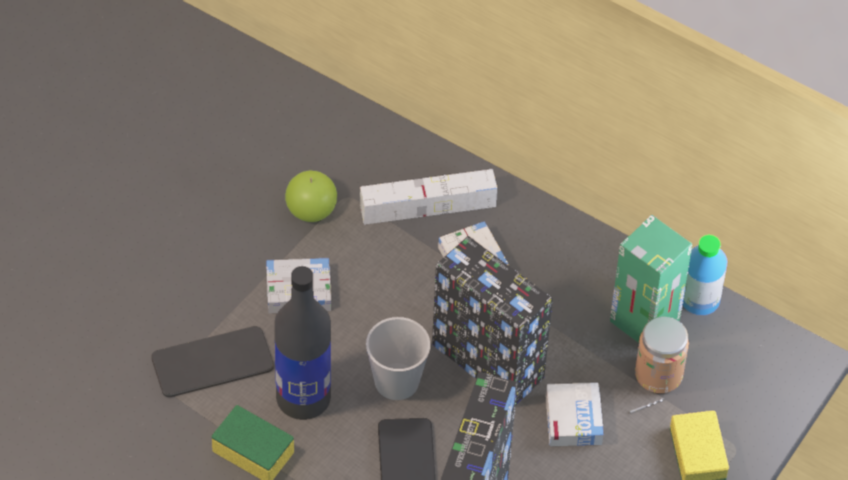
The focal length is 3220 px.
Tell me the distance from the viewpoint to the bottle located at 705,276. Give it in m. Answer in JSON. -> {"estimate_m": 4.5}
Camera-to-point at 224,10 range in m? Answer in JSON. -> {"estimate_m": 5.2}
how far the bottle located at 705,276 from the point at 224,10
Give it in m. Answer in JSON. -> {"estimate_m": 1.1}
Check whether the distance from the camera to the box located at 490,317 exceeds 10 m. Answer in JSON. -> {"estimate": false}
